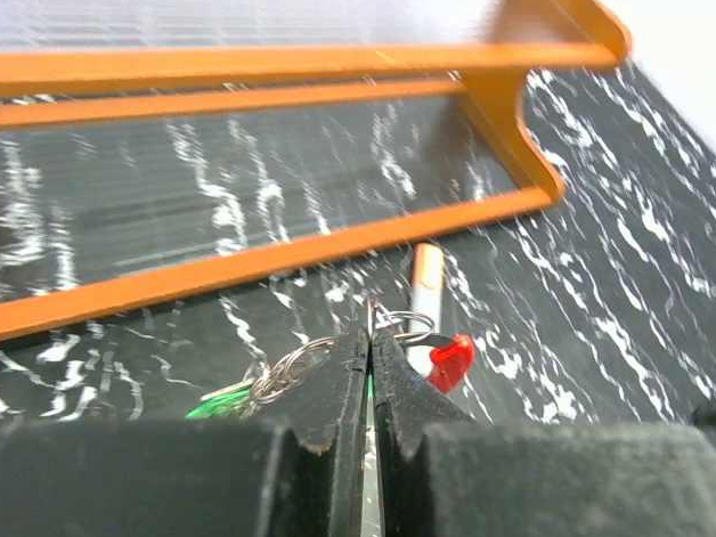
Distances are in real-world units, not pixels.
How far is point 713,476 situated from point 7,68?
0.269 meters

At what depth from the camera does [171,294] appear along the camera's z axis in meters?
0.326

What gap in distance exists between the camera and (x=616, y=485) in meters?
0.030

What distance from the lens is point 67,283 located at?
1.090ft

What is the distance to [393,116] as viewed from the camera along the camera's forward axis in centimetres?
52.0

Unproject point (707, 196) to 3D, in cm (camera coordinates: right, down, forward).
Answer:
(46.1, -9.5, 62.8)

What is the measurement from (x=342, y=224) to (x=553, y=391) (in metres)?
0.223

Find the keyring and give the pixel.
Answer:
[404,327]

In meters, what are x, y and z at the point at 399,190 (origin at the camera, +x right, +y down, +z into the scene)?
(0.040, -0.073, 0.467)

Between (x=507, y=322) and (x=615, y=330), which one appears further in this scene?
(x=615, y=330)

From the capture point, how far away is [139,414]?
0.302 m

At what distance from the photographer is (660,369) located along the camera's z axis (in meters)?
0.440

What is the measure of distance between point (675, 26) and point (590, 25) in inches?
19.73

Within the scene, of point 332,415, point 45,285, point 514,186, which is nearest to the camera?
point 332,415

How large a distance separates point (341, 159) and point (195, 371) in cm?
24.0

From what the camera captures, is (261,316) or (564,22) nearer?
(261,316)

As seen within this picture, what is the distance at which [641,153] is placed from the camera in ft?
2.090

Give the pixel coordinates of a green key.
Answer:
(216,403)

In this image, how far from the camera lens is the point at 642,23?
736 mm
